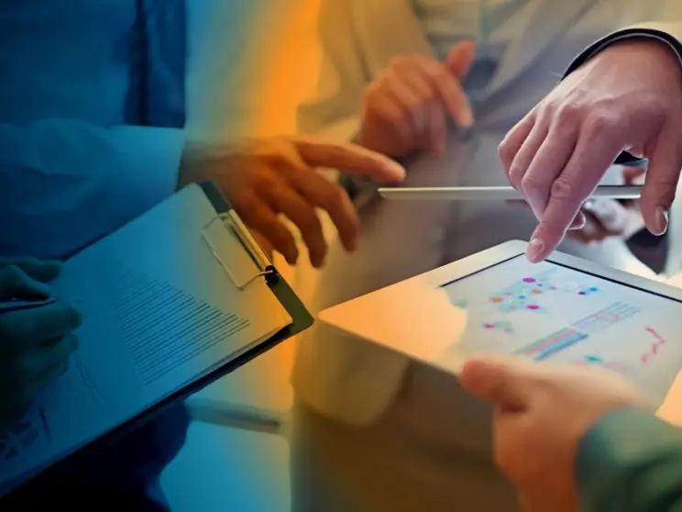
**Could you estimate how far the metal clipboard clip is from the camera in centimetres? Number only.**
61

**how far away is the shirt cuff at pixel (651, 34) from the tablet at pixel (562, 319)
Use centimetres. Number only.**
19

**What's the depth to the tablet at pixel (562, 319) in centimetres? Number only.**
58

